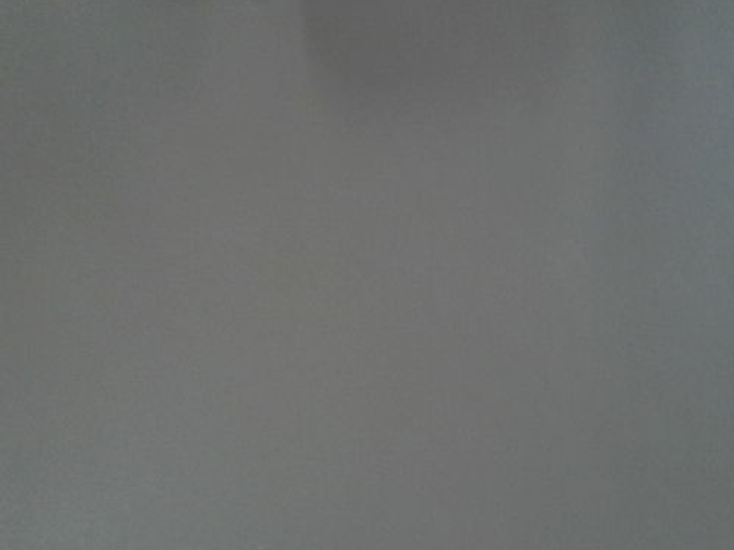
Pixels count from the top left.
pixel (662, 453) distance from viewpoint = 330 mm
pixel (715, 21) distance from viewpoint = 325 mm
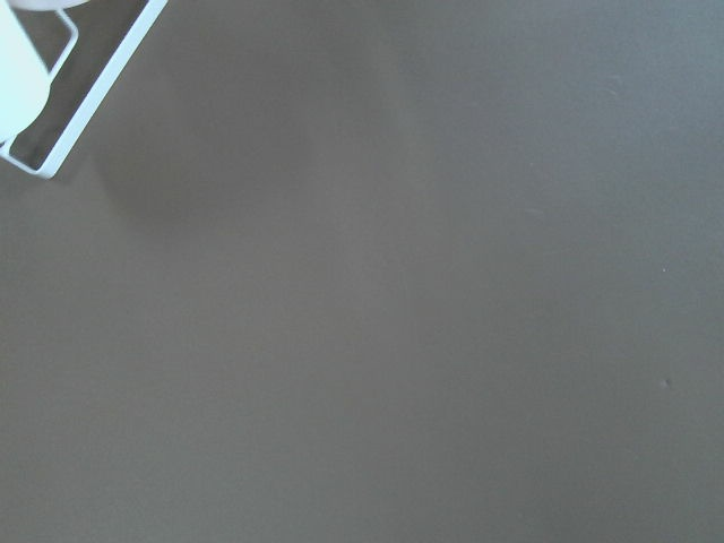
pixel (606, 248) distance from viewpoint = 298 mm
pixel (165, 407) distance from viewpoint = 301 mm
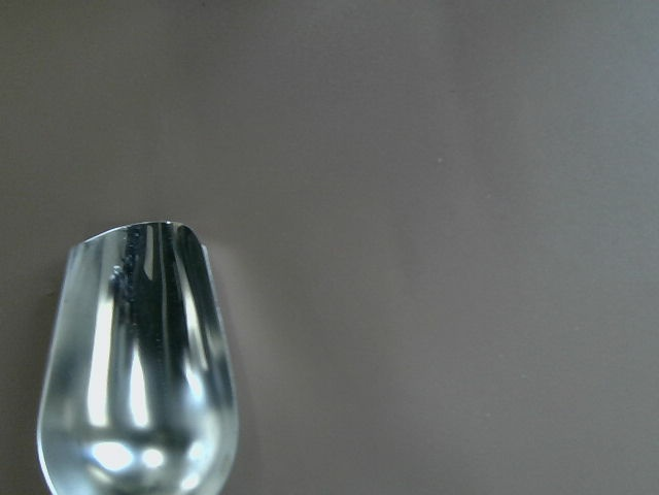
pixel (47, 208) distance from viewpoint = 267 mm
pixel (250, 81) distance from viewpoint = 256 mm
